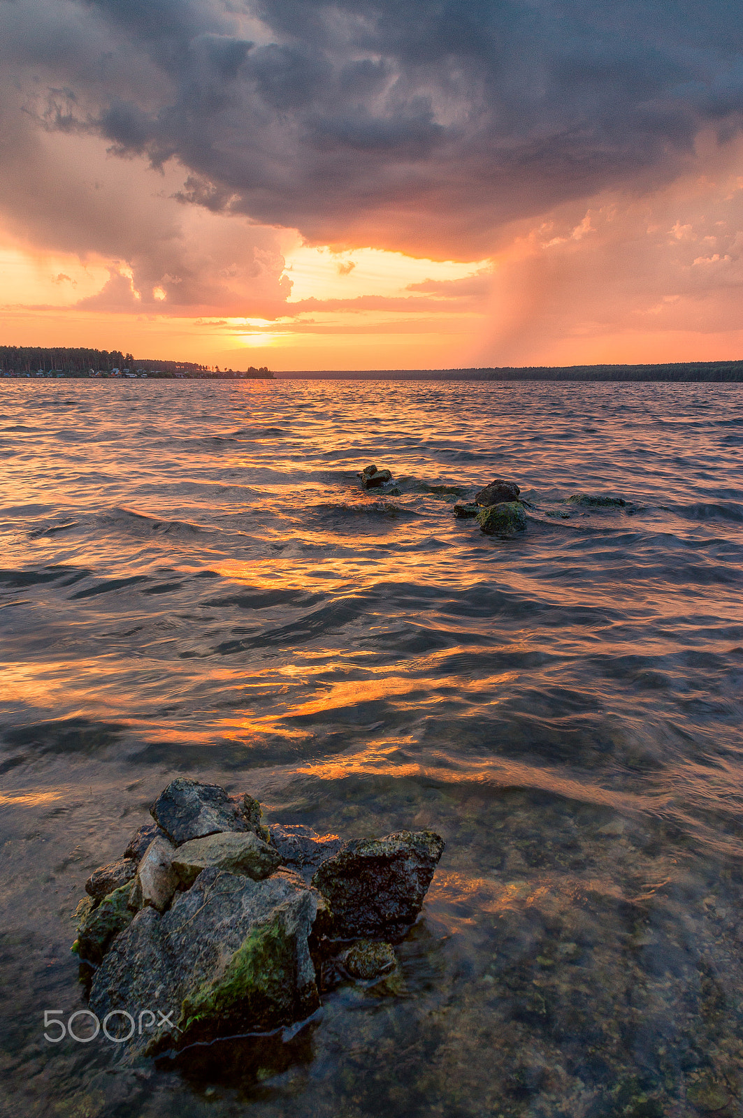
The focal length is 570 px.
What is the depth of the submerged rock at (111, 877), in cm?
278.1
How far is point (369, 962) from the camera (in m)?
2.623
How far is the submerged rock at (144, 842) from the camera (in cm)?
292.4
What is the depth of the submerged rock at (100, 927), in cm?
257.2
